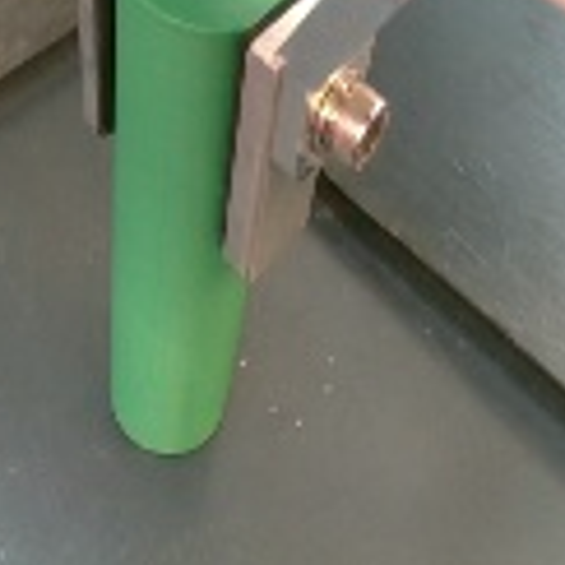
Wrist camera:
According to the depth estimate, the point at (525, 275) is 21.5 cm from the camera.
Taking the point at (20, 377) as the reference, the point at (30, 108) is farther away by 5.0 cm.
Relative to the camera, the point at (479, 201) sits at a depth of 22.0 cm.
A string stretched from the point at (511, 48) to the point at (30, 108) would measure 15.1 cm.
